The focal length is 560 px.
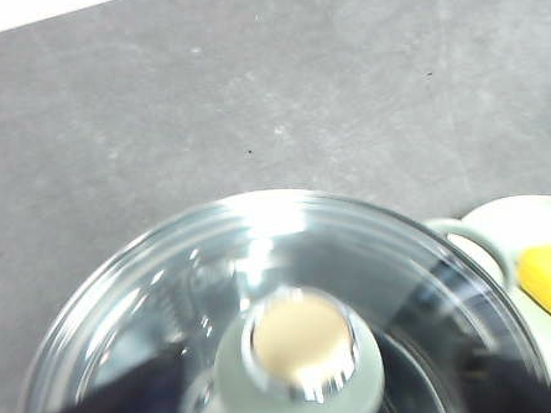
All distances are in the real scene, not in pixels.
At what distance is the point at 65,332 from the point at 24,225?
9.39 inches

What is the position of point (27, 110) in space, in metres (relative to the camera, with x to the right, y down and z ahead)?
(-0.236, -0.091, 0.572)

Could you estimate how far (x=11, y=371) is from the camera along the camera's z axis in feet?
1.342

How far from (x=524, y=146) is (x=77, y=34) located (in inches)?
19.12

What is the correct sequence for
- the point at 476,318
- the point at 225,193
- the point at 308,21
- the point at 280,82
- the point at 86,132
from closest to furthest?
the point at 476,318
the point at 225,193
the point at 86,132
the point at 280,82
the point at 308,21

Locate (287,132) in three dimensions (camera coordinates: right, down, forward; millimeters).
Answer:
(12, -71, 552)

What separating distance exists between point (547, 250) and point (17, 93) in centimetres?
51.2

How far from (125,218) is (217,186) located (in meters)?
0.082

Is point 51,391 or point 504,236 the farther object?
point 504,236

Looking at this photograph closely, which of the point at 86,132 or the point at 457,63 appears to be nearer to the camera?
the point at 86,132

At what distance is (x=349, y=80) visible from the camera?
59.9 centimetres

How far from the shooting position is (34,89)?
23.25 inches

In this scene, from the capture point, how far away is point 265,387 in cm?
20.6

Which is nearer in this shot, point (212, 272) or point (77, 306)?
point (77, 306)

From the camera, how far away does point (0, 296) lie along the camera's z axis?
44.7cm

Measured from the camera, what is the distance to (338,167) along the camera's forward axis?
525mm

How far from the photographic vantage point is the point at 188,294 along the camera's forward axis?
1.052 ft

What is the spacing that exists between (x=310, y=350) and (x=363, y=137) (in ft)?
1.219

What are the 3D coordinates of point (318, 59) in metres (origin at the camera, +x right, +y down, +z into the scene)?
(0.048, -0.159, 0.620)

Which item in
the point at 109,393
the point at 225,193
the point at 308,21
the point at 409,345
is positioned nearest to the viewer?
the point at 109,393

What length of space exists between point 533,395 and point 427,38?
2.001 ft

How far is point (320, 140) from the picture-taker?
54.6 cm

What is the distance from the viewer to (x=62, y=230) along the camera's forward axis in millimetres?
483
